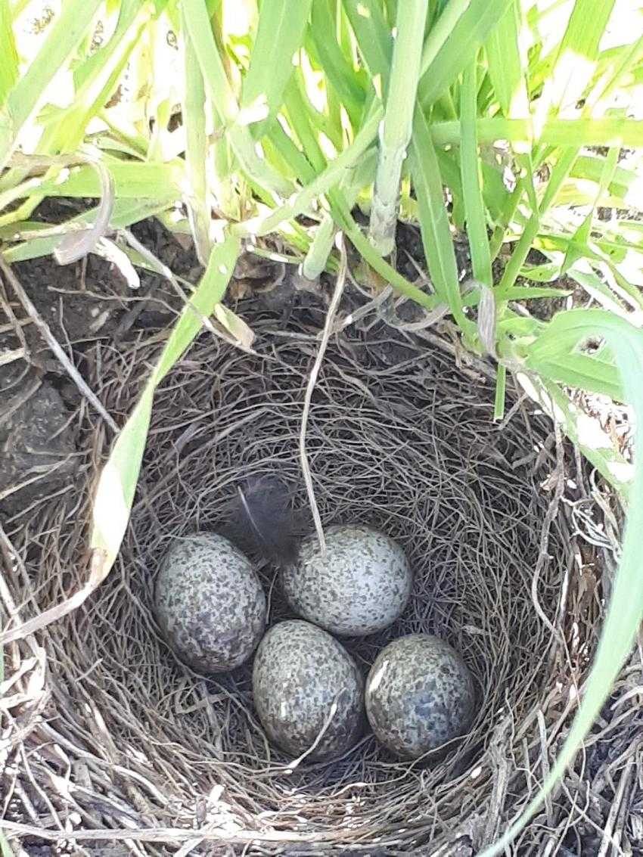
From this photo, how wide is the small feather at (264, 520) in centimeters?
About 1.2 centimetres
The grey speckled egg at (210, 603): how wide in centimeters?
About 1.9 centimetres
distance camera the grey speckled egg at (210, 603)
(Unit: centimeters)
About 22.4 centimetres
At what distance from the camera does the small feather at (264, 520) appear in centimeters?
About 24.1 centimetres
